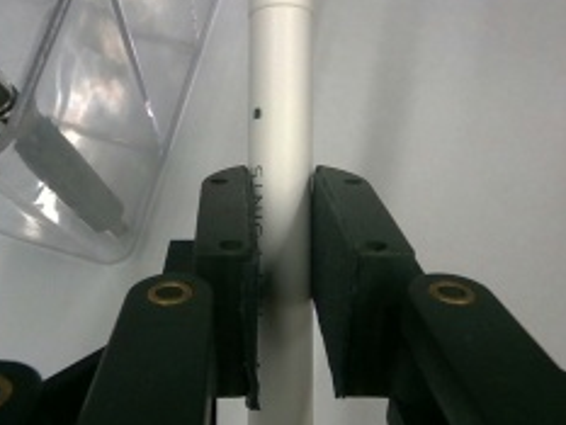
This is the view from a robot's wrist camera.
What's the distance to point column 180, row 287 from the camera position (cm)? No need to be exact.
7 cm
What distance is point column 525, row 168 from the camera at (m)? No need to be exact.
0.20 m
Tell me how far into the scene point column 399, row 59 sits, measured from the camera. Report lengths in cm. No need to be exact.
20 cm
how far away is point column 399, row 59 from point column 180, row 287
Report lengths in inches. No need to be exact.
6 in
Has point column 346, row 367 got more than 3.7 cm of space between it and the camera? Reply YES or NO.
YES
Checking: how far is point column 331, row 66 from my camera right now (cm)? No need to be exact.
20 cm
